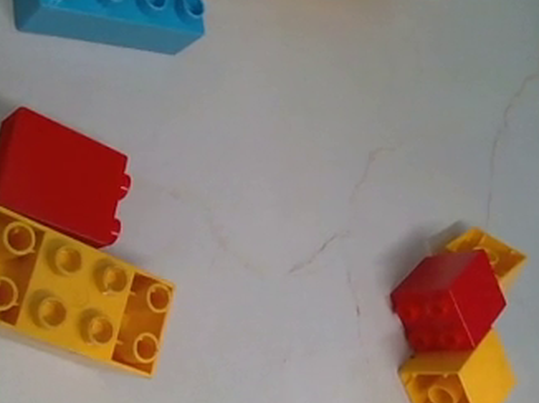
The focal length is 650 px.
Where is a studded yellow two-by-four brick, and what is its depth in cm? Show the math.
Location: (45, 286)
Opposite edges: (54, 344), (87, 247)
Size in pixels = √((87 − 54)² + (344 − 247)²) = 102 px
Real size ≈ 3.0 cm
Distance from the camera = focal length × real size ÷ size in pixels = 650 × 3.0 ÷ 102 = 19.1 cm
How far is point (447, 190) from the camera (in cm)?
34.7
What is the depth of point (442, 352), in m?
0.298
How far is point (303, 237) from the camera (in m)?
0.277
